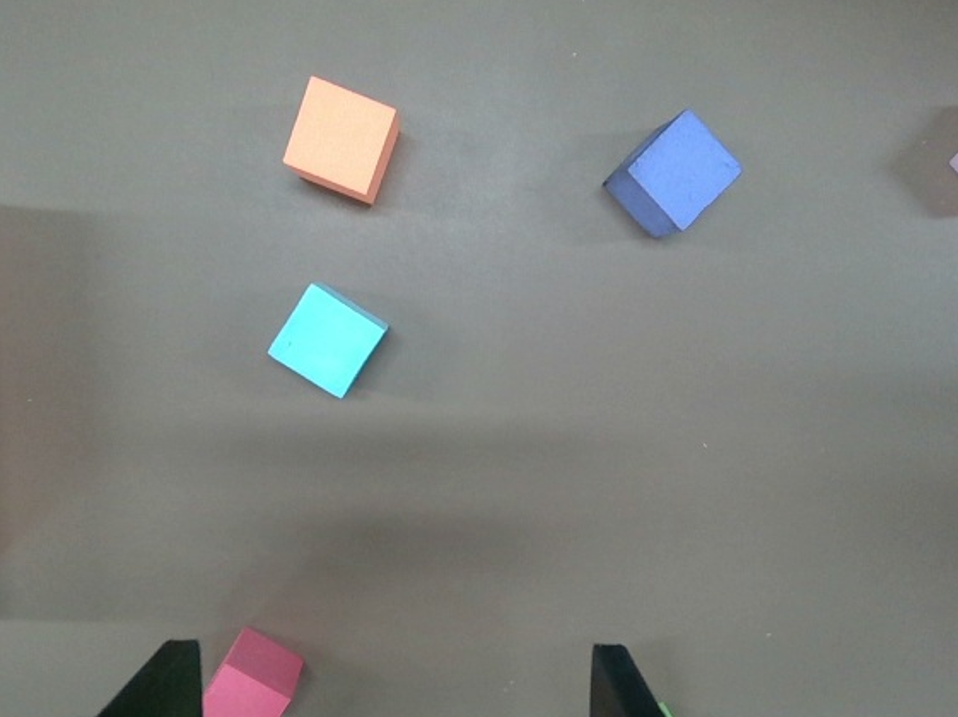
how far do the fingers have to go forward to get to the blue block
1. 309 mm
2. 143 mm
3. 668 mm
1
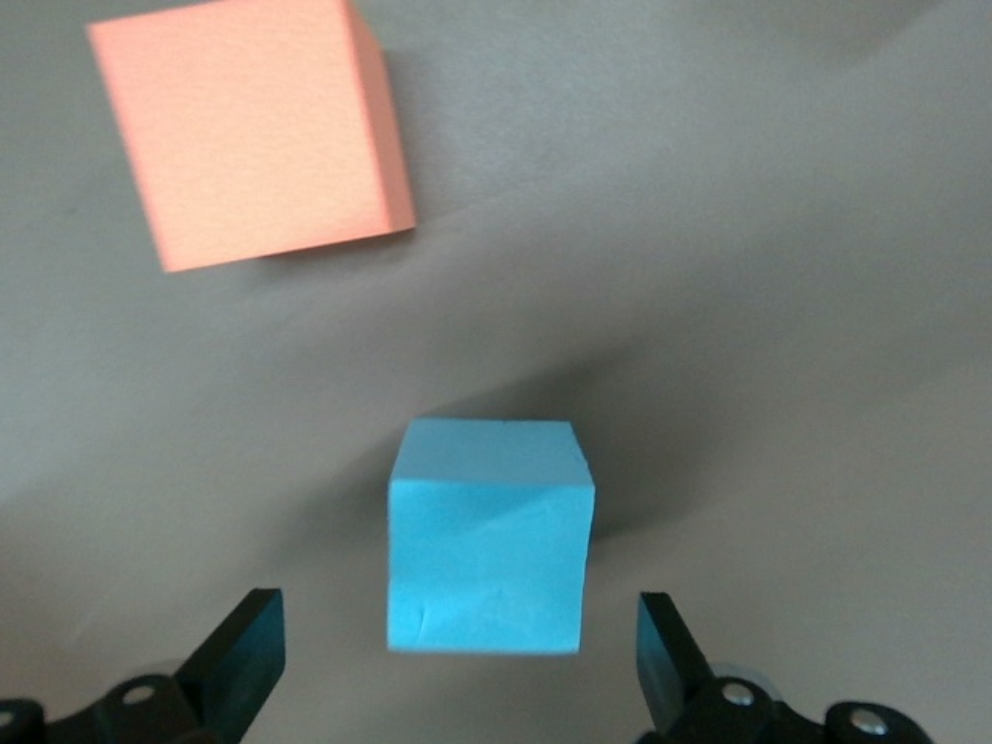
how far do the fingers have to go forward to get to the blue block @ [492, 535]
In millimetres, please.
16 mm
